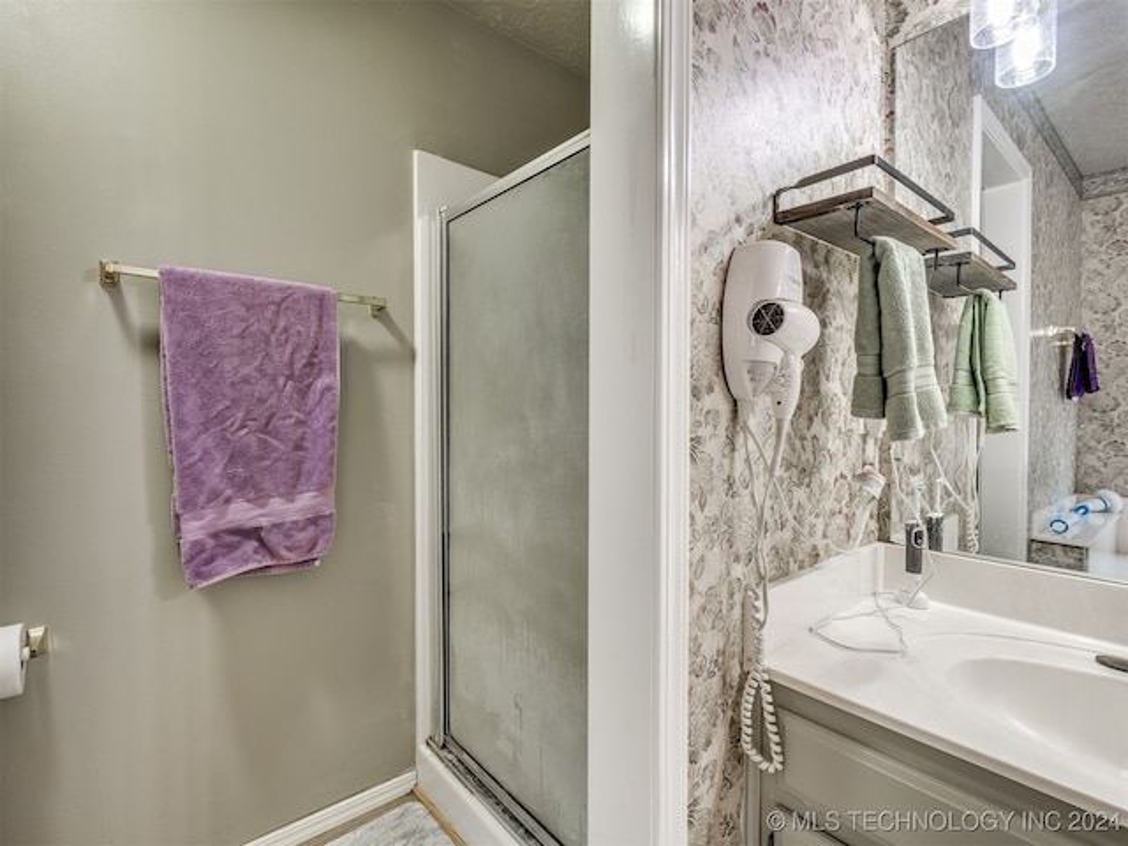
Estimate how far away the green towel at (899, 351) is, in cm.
97.4
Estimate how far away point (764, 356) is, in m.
0.877
